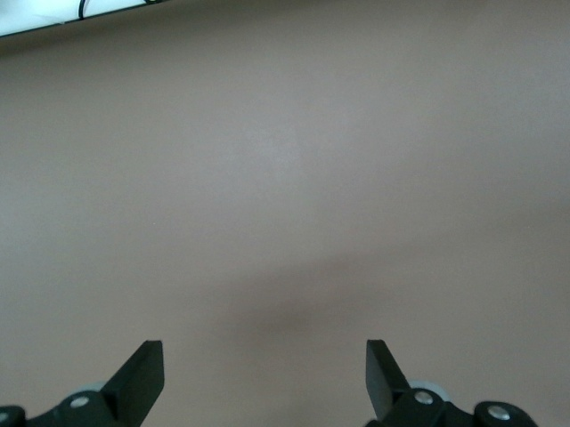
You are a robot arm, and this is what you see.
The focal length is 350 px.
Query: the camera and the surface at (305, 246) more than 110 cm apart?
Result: no
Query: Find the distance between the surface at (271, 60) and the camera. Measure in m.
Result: about 0.554 m
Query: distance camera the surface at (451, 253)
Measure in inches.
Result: about 22.4 in
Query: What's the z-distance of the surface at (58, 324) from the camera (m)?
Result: about 0.593 m
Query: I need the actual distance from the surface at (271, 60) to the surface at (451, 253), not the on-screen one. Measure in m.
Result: about 0.430 m
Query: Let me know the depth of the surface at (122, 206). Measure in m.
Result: about 0.576 m
